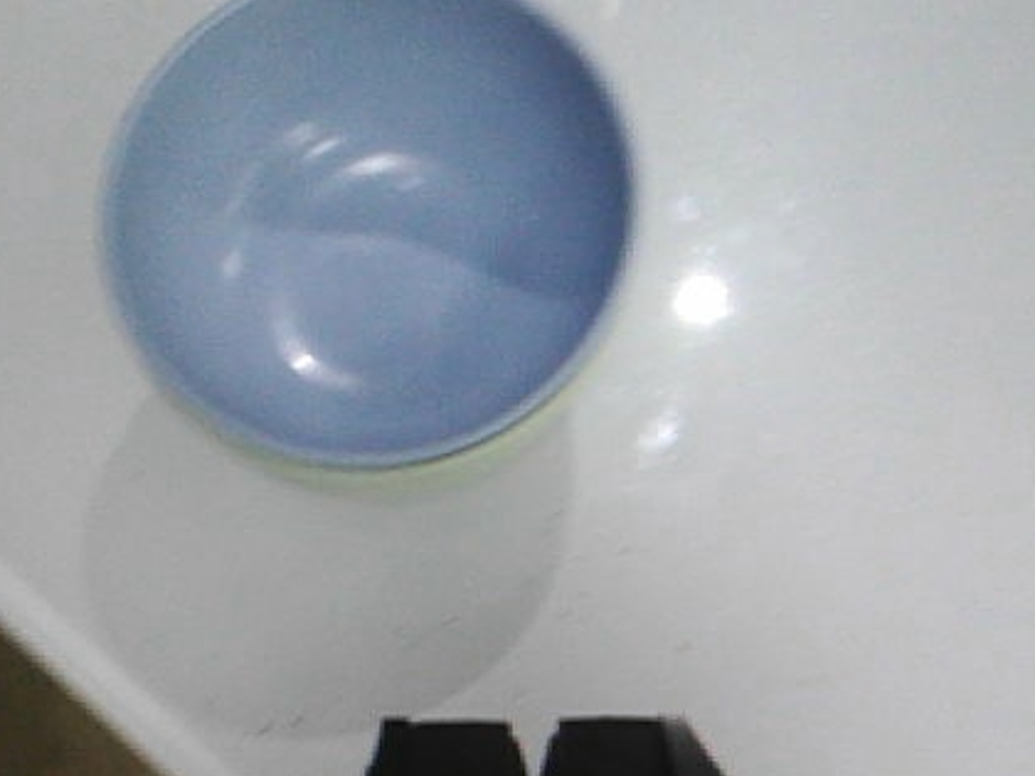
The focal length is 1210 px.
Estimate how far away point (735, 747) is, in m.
0.328
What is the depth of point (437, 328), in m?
0.357
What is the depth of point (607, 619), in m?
0.342
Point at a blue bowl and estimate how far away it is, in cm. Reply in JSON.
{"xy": [368, 185], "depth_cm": 36.5}
